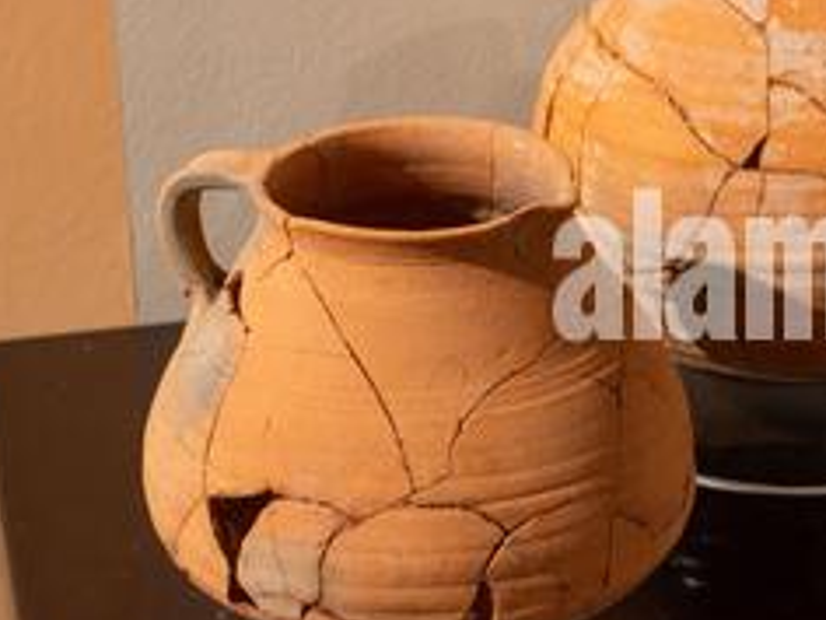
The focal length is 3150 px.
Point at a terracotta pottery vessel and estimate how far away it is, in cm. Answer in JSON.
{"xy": [404, 408], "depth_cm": 95.6}
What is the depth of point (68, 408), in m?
1.201
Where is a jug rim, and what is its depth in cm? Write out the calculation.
Position in the image: (418, 141)
Endpoints: (253, 183), (572, 173)
Size in the image = sqrt((572 - 253)**2 + (183 - 173)**2) = 319 px
True size ~ 10.4 cm
Depth = focal length * true size / size in the image = 3150 * 10.4 / 319 = 102.7 cm
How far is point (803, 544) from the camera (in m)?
1.133
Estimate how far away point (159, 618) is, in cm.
107.3
